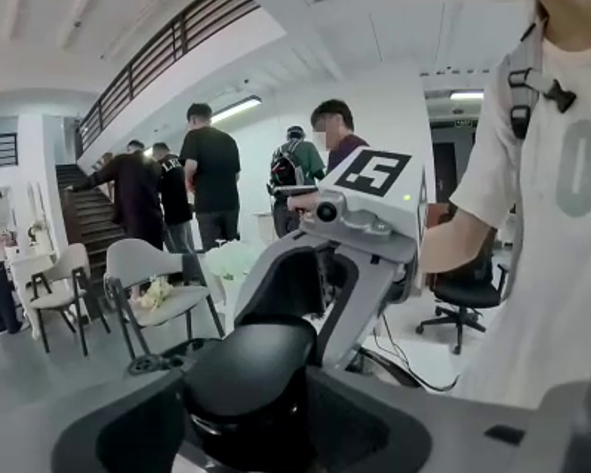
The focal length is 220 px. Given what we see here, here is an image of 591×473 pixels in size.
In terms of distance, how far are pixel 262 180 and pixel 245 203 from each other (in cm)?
50.0

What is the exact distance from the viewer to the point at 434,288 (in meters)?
1.58

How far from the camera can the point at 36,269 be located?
3.721 ft

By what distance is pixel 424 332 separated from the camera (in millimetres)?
1717

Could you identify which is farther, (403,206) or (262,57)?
(262,57)

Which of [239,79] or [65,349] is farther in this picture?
[239,79]

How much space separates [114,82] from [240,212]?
11.197ft

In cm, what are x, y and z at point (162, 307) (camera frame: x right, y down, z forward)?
(-59.2, 31.8, 85.3)

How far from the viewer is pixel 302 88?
9.541 feet

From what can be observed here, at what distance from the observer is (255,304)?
0.16 meters

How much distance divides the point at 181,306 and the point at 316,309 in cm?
90.4

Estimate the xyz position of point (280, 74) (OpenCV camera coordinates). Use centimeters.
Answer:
(-10.3, -214.4, 271.0)

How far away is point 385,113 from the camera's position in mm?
2634

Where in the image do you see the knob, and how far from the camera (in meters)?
(246, 375), 0.094 meters

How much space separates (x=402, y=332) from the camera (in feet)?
5.72

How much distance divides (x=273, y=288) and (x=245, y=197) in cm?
353.8

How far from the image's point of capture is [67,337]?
44.57 inches

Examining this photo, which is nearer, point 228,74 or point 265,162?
point 228,74
